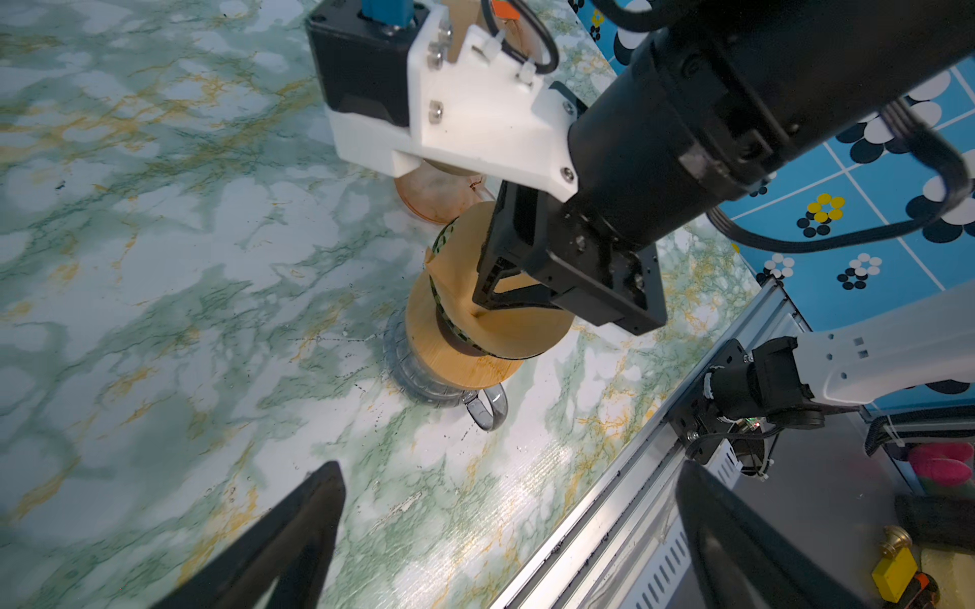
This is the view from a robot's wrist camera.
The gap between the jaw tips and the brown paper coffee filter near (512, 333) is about 4.2 inches.
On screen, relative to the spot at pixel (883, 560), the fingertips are higher.
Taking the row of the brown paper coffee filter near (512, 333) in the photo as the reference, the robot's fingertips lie below it.
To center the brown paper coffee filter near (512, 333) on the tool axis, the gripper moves 0.2 inches right and 1.0 inches down.
